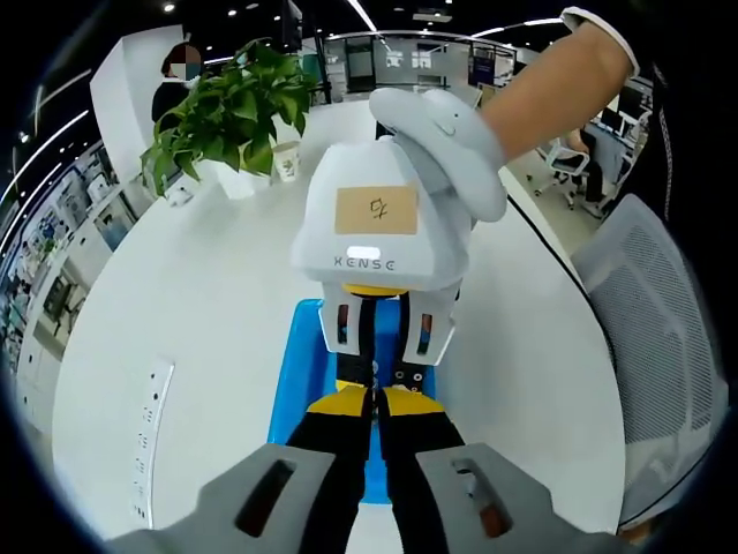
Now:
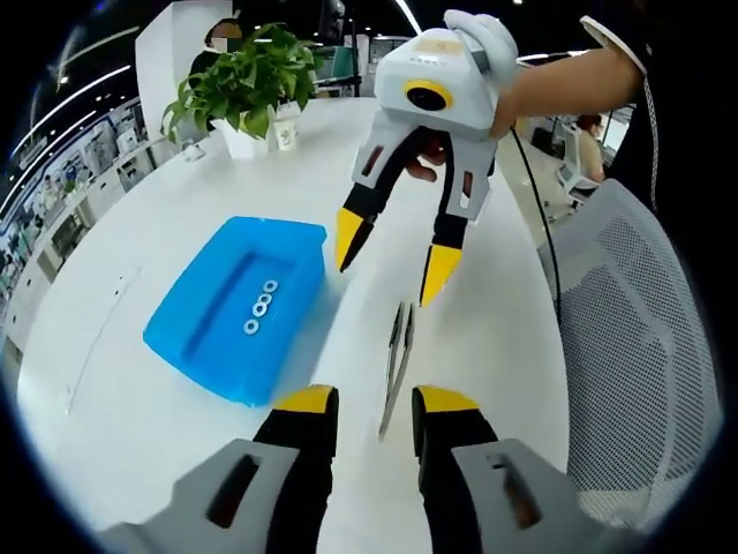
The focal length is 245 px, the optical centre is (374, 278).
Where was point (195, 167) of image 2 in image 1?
[186, 214]
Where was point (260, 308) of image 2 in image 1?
hidden
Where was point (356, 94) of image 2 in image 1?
[328, 100]
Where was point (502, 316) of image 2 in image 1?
[564, 335]
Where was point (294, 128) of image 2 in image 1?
[297, 156]
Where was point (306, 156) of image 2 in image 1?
hidden
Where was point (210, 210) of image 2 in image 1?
[236, 272]
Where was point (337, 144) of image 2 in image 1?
hidden
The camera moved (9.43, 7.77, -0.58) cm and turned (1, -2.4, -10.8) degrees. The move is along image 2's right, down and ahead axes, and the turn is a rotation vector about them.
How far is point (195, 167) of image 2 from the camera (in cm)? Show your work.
Same point in image 1: (186, 214)
Lens distortion: too large to triangulate
Estimated depth ≈ 51.1 cm
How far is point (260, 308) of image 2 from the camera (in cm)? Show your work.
Same point in image 1: hidden, so can't triangulate
Estimated depth ≈ 21.7 cm
